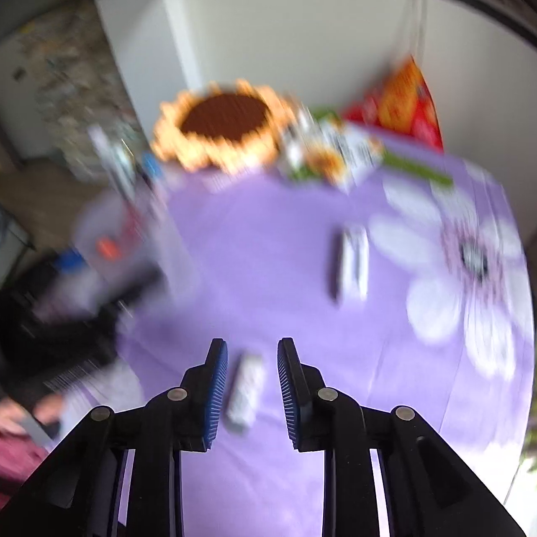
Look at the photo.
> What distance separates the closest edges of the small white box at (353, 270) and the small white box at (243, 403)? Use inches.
3
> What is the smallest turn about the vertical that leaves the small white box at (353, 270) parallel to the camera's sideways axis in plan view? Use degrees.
80
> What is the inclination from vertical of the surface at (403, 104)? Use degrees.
39
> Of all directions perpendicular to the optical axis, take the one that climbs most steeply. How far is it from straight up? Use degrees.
58
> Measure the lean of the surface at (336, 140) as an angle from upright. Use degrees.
82
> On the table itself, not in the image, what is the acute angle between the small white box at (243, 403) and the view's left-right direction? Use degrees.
77
